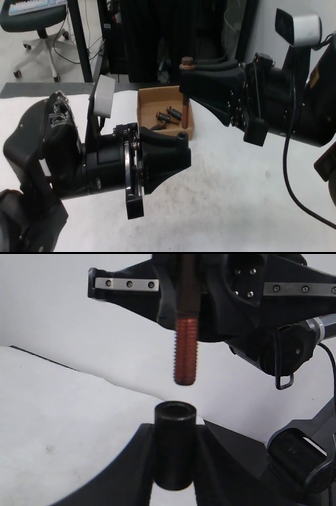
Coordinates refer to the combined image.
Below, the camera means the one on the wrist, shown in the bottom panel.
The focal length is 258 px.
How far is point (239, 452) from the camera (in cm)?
63.7
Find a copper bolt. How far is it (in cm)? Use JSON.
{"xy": [185, 354], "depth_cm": 10.2}
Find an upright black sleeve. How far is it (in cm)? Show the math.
Position in the image: (174, 451)
Endpoints: (175, 401), (175, 490)
Size in pixels = 490 - 401 = 89 px
Physical size ≈ 3.5 cm
Distance from the camera = focal length * physical size / size in pixels = 258 * 3.5 / 89 = 10.1 cm
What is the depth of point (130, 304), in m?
0.178
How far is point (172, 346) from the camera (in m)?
0.683
